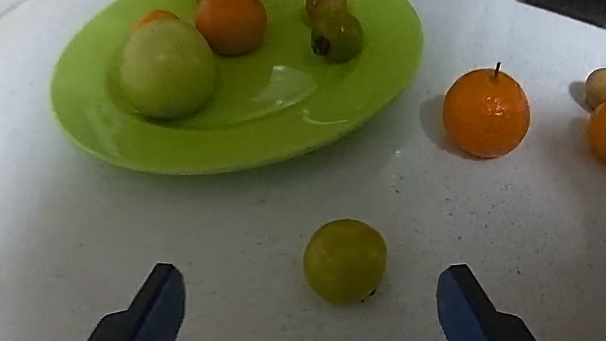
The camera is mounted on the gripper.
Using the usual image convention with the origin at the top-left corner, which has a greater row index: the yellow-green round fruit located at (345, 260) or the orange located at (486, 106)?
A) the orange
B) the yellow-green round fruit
B) the yellow-green round fruit
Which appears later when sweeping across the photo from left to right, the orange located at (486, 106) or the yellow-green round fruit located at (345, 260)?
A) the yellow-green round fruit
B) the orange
B) the orange
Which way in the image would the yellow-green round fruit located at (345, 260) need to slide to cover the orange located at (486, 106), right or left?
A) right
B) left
A) right
